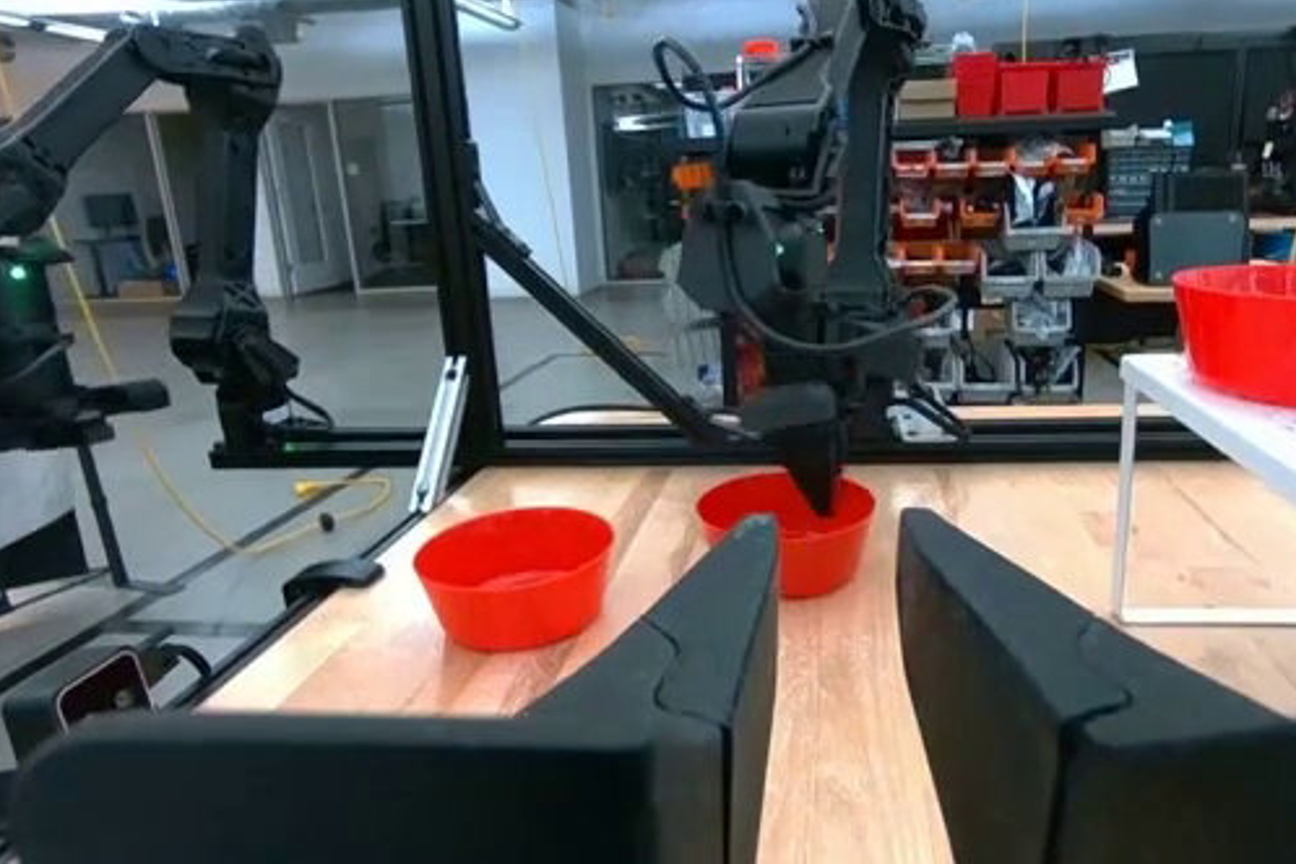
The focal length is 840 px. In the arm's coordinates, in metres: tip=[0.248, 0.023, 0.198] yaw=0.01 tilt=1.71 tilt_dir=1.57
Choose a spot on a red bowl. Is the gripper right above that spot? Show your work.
Red bowl: at (545, 589)
Going straight down, the gripper lands: below the image
Offset right in the image ≈ -0.131 m
Offset up in the image ≈ 0.330 m
Image right, in the arm's axes = (cos(yaw), sin(yaw)) = (cos(0.01), sin(0.01)) = (1.000, 0.010)
Image up, in the arm's axes = (-sin(yaw), cos(yaw)) = (-0.010, 1.000)
Move = offset right · image right + offset up · image up = -0.131 · (1.000, 0.010) + 0.330 · (-0.010, 1.000) = (-0.134, 0.329) m
New position = tip + move = (0.248, 0.023) + (-0.134, 0.329) = (0.114, 0.352) m
Distance to move = √((-0.134)² + 0.329²) = 0.355 m
Lined up (within 0.02 m)? 0.355 ≥ 0.02, so no
